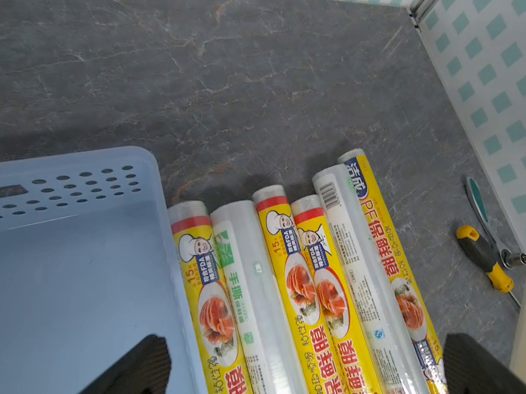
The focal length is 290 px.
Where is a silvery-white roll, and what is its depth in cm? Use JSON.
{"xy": [273, 365], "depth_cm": 25.9}
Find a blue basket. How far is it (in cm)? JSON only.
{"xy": [34, 274], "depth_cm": 24.8}
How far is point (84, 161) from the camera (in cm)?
21.9
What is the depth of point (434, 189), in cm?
46.7
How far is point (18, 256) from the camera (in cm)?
24.8
